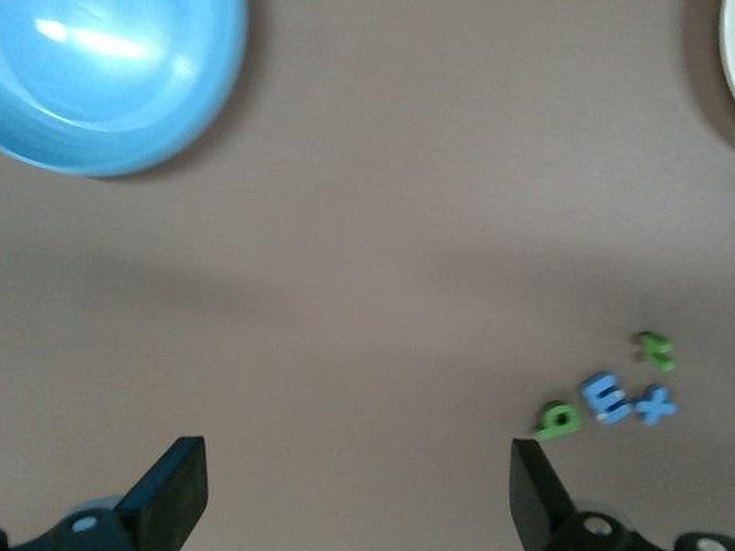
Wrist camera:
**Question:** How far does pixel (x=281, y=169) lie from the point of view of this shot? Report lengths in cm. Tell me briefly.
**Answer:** From the lens, pixel (x=281, y=169) is about 35.1 centimetres away.

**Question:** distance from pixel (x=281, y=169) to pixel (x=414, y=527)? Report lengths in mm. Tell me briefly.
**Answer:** The real-world distance between pixel (x=281, y=169) and pixel (x=414, y=527) is approximately 291 millimetres.

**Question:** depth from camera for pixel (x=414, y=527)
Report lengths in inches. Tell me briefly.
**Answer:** Seen from the camera, pixel (x=414, y=527) lies at a depth of 15.9 inches.

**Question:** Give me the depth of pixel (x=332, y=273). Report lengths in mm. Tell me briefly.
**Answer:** The range from the camera to pixel (x=332, y=273) is 365 millimetres.

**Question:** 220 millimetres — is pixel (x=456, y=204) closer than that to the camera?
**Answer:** No.

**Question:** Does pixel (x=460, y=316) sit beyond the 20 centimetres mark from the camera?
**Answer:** Yes.

